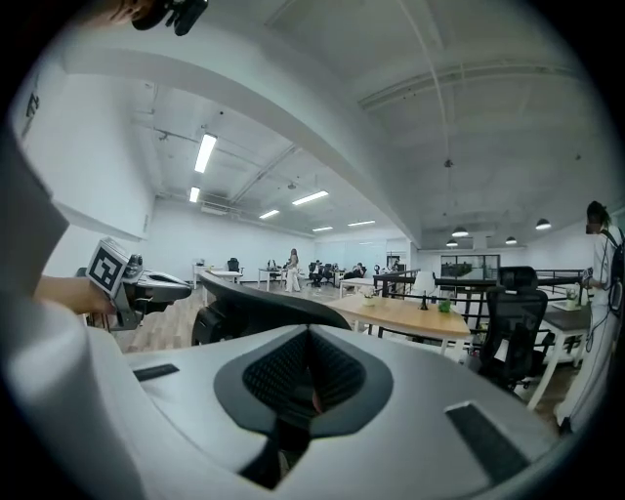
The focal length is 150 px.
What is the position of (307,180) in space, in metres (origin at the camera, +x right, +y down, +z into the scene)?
(-0.130, -1.988, 4.072)

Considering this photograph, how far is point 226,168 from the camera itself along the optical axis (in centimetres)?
315.4

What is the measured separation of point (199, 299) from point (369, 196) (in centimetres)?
425.7

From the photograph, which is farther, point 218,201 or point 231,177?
point 218,201

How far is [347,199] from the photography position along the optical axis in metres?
5.216

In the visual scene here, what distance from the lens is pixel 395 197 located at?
2.583 m

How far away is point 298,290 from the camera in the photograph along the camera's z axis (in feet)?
16.563

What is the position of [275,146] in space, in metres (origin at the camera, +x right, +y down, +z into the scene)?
(-0.711, -2.017, 2.552)

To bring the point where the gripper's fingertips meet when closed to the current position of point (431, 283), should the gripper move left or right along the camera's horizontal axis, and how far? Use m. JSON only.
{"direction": "right", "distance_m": 1.076}

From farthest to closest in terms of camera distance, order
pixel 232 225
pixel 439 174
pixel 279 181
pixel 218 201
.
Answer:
pixel 232 225
pixel 218 201
pixel 279 181
pixel 439 174

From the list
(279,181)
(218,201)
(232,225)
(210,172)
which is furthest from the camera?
(232,225)

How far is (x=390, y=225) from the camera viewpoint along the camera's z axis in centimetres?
564.8

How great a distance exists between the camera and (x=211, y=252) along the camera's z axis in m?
4.996

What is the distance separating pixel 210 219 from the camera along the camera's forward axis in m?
4.990

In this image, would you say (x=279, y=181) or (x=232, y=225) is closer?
(x=279, y=181)

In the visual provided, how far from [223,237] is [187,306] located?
3.422 meters

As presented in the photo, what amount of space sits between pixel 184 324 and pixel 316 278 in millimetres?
5278

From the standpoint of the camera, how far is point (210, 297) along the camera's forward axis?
3.083 m

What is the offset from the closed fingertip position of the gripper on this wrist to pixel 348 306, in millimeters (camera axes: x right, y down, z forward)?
(356, 503, 1218)

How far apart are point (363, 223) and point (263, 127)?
15.772 feet

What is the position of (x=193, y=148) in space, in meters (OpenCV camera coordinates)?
(-2.472, -2.084, 2.235)

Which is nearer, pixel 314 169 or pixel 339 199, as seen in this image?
pixel 314 169

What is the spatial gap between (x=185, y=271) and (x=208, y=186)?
308.9 cm

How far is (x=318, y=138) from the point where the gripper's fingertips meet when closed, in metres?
1.309

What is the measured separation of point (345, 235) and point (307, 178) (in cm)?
342.8

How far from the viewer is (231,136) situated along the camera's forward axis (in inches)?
84.09

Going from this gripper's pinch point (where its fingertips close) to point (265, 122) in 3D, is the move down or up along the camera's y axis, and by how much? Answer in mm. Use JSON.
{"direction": "up", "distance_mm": 972}
